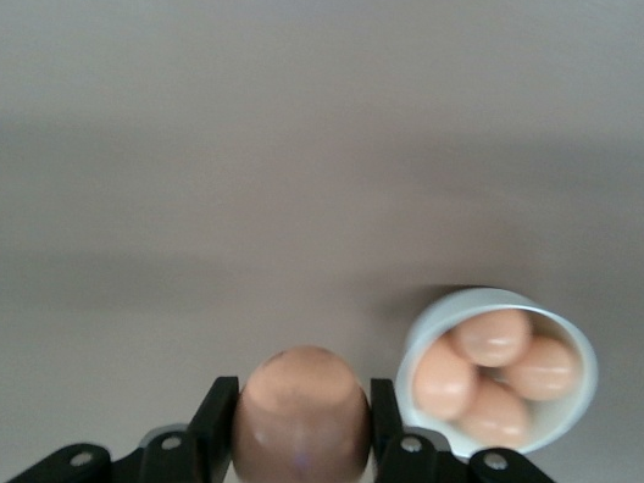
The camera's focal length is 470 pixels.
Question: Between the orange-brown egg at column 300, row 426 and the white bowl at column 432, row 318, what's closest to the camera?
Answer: the orange-brown egg

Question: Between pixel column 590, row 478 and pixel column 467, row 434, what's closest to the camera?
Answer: pixel column 467, row 434

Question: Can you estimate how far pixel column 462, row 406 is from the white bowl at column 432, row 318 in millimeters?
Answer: about 57 millimeters

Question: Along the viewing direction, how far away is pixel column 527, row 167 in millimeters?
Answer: about 283 millimeters

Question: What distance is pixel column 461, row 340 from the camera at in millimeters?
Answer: about 285 millimeters

